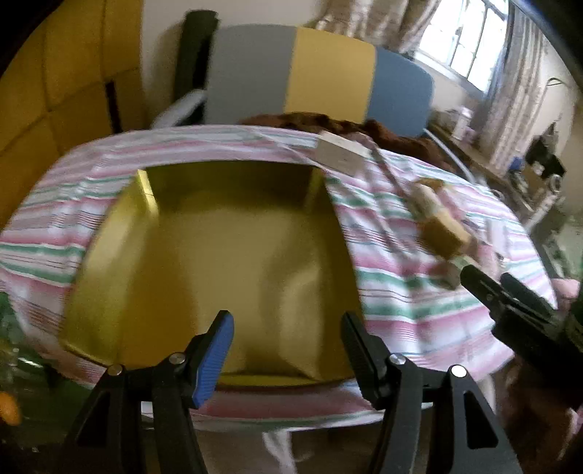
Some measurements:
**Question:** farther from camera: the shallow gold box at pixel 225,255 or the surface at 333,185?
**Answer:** surface at 333,185

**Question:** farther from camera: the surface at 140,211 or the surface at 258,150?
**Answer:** surface at 258,150

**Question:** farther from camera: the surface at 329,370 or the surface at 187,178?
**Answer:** surface at 187,178

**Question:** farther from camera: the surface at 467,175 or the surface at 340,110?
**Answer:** surface at 340,110

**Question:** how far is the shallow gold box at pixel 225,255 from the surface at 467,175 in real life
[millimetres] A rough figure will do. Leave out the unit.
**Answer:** 999

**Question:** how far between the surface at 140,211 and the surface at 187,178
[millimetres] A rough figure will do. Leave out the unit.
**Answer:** 86

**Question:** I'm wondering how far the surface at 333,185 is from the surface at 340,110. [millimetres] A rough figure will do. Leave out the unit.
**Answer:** 762

